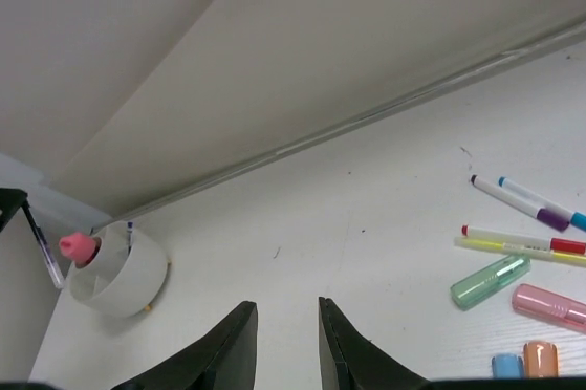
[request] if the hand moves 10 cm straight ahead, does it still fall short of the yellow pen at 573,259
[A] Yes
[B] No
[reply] A
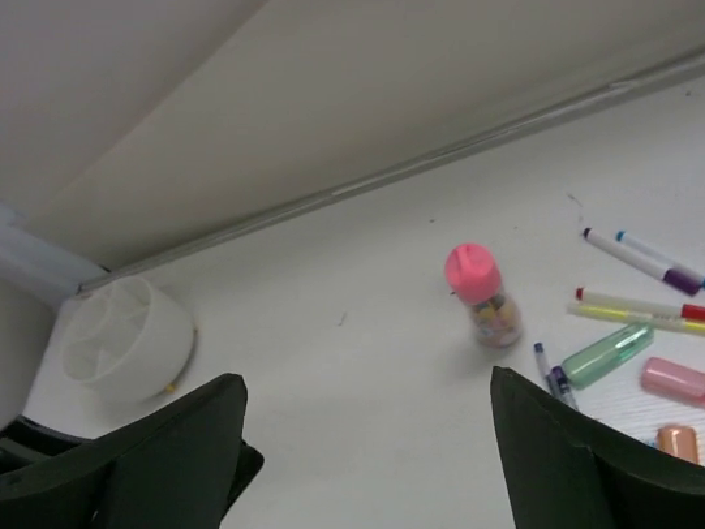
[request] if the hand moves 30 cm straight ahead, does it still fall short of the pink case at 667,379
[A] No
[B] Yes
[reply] A
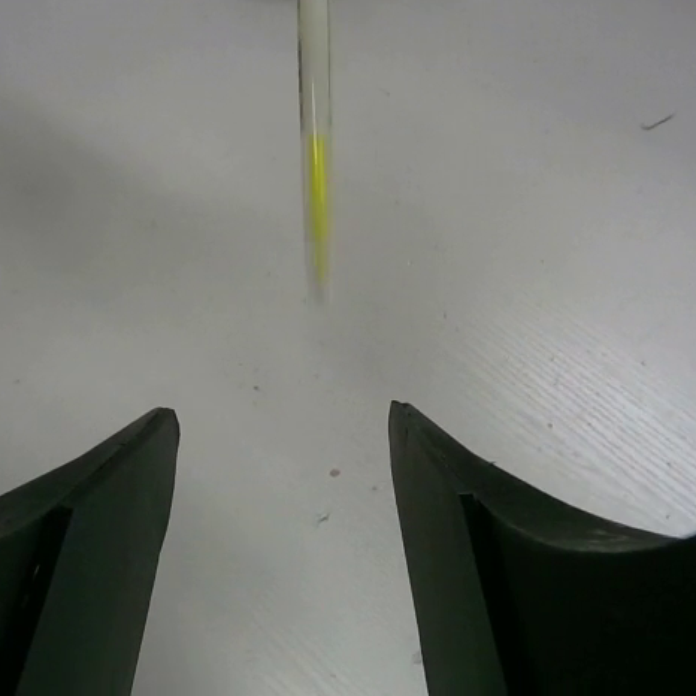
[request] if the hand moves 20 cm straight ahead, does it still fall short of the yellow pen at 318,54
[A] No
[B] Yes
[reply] B
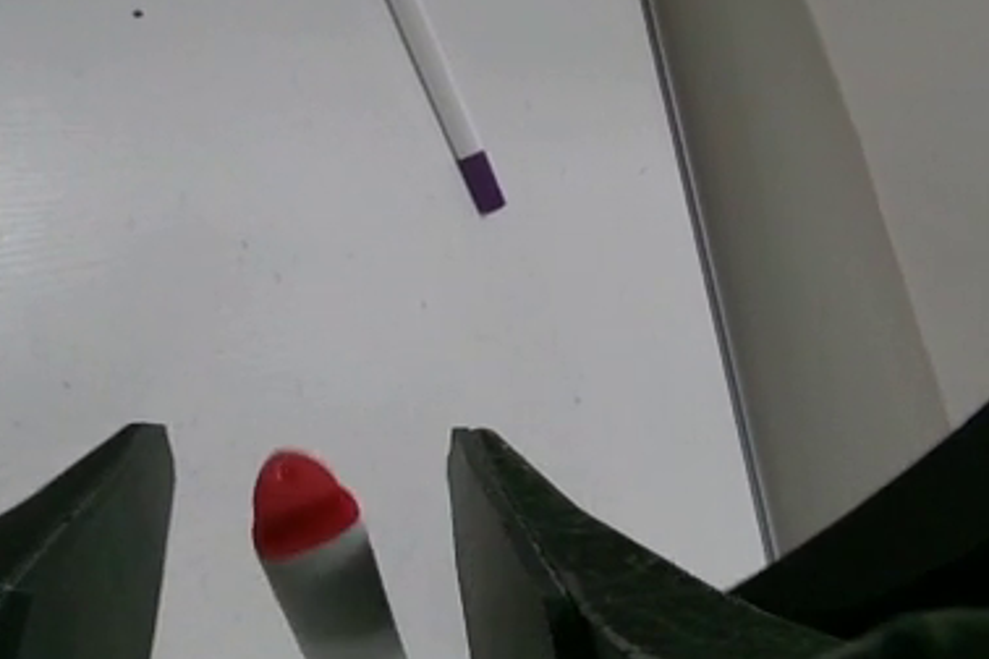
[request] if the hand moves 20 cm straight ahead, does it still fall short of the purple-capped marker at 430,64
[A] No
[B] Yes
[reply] B
